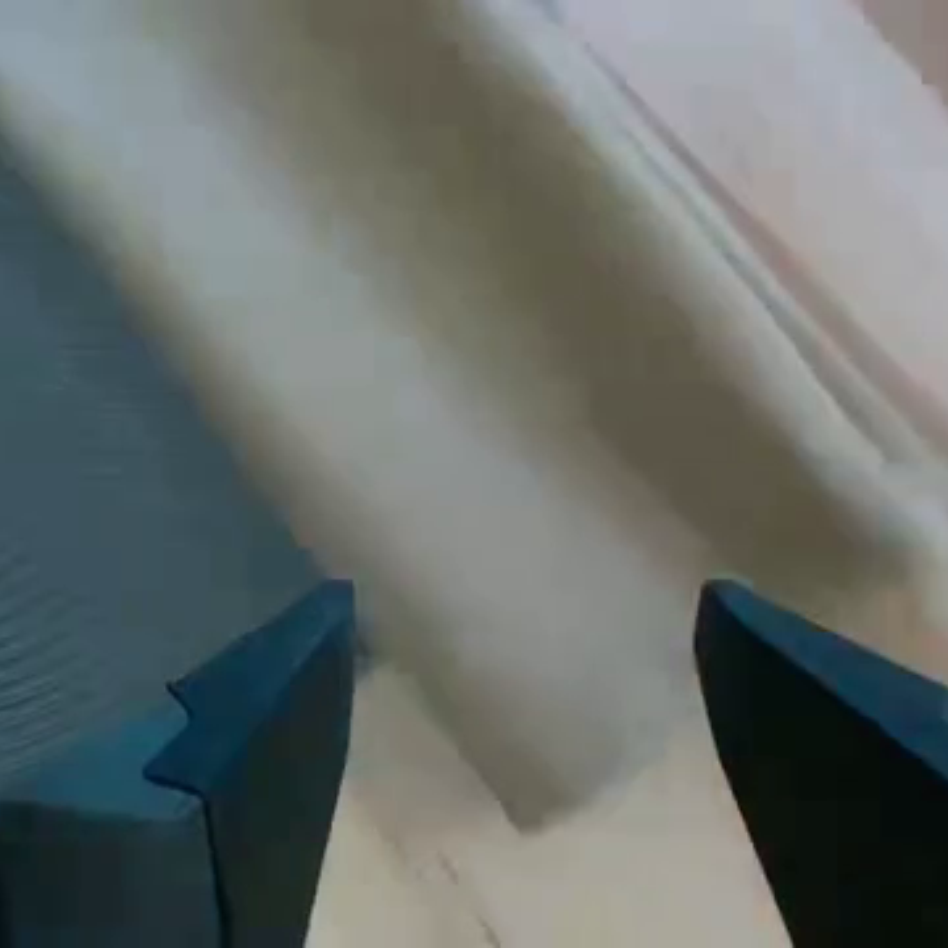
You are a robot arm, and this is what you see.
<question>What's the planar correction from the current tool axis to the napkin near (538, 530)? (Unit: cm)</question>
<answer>0.7 right, 2.2 down</answer>
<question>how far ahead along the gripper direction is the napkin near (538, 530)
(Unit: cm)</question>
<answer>7.8</answer>
